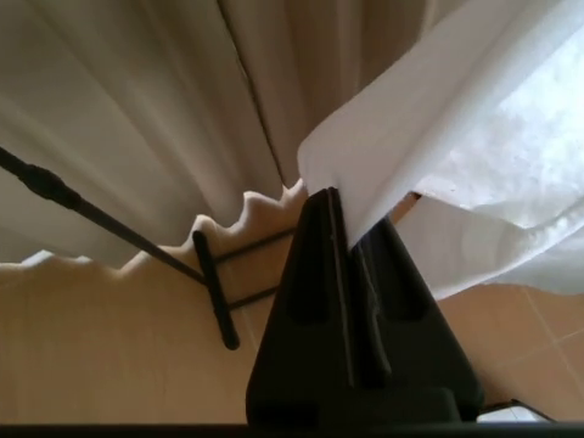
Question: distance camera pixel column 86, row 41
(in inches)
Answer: 25.7 in, roughly.

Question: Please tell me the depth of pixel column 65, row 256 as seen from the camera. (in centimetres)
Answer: It's roughly 134.8 cm from the lens.

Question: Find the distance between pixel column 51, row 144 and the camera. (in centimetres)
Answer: I'd estimate 81.8 cm.

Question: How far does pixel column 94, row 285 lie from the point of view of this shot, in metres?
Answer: 1.368 m from the camera.

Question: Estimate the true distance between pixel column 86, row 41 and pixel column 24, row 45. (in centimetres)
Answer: Just about 8.6 cm.

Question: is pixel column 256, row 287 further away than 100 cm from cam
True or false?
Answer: true

